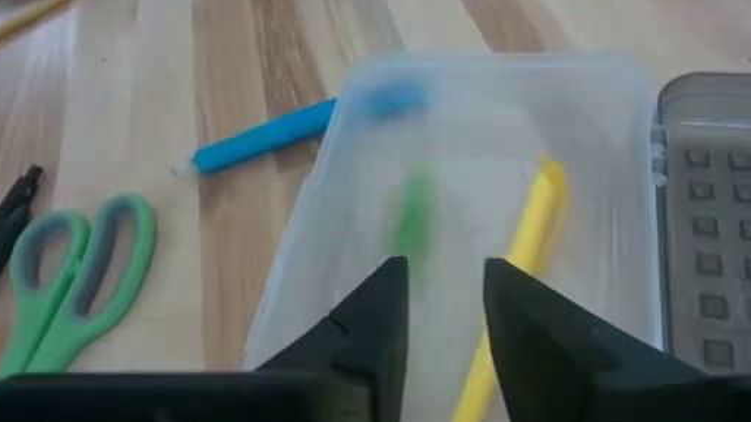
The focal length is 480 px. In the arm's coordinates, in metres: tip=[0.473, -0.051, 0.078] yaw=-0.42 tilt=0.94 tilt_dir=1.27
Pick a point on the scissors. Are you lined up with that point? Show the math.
Scissors: pixel (56, 324)
Spot straight below the gripper: (465, 364)
Error right in the image ≈ -0.184 m
Error up in the image ≈ 0.022 m
Image right, in the arm's axes = (cos(yaw), sin(yaw)) = (cos(-0.42), sin(-0.42)) = (0.913, -0.408)
Image up, in the arm's axes = (-sin(yaw), cos(yaw)) = (0.408, 0.913)
Move = error right × image right + error up × image up = -0.184 × (0.913, -0.408) + 0.022 × (0.408, 0.913) = (-0.159, 0.095) m
New position = tip + move = (0.473, -0.051) + (-0.159, 0.095) = (0.314, 0.044) m
Distance to move = √((-0.159)² + 0.095²) = 0.185 m
Lined up (within 0.02 m)? 0.185 ≥ 0.02, so no
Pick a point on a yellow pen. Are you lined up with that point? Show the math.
Yellow pen: pixel (537, 233)
Spot straight below the gripper: (465, 364)
Error right in the image ≈ 0.033 m
Error up in the image ≈ 0.046 m
Image right, in the arm's axes = (cos(yaw), sin(yaw)) = (cos(-0.42), sin(-0.42)) = (0.913, -0.408)
Image up, in the arm's axes = (-sin(yaw), cos(yaw)) = (0.408, 0.913)
Move = error right × image right + error up × image up = 0.033 × (0.913, -0.408) + 0.046 × (0.408, 0.913) = (0.049, 0.029) m
New position = tip + move = (0.473, -0.051) + (0.049, 0.029) = (0.522, -0.022) m
Distance to move = √(0.049² + 0.029²) = 0.057 m
Lined up (within 0.02 m)? 0.057 ≥ 0.02, so no
